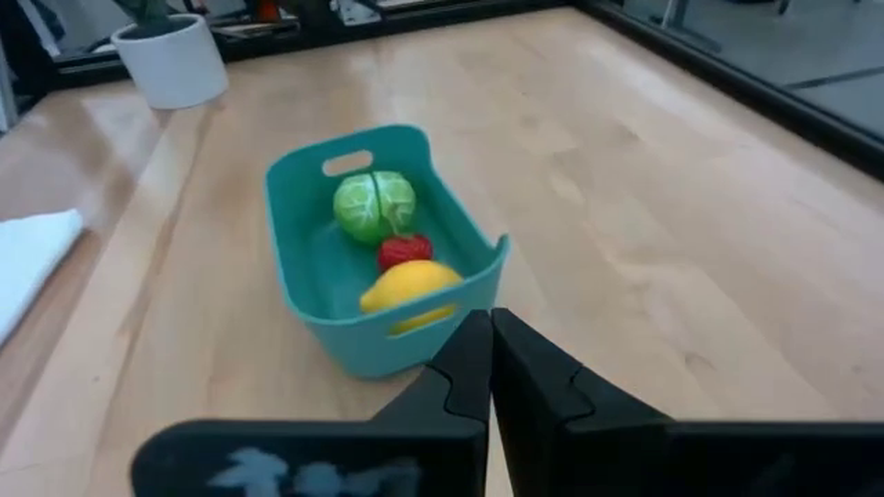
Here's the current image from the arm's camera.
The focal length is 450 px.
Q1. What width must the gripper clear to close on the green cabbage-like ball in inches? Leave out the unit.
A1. 2.0

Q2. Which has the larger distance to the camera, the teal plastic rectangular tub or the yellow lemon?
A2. teal plastic rectangular tub

